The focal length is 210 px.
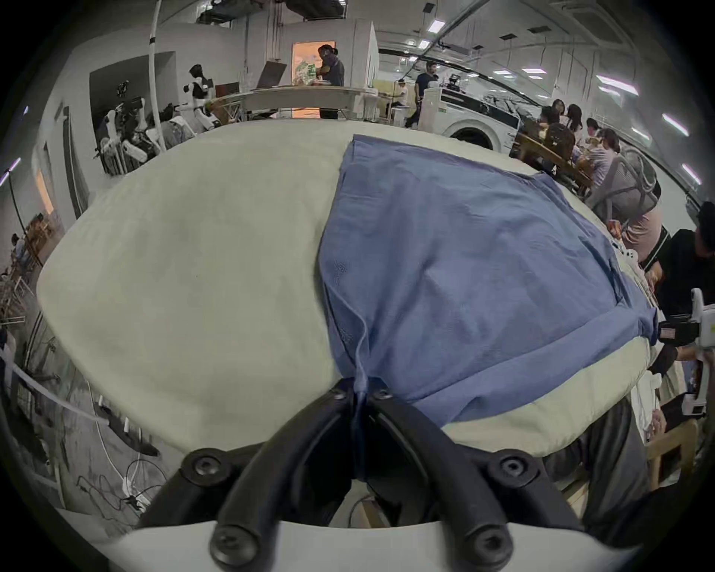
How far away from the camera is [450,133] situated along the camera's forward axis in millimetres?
1040

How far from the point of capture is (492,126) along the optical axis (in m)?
0.914
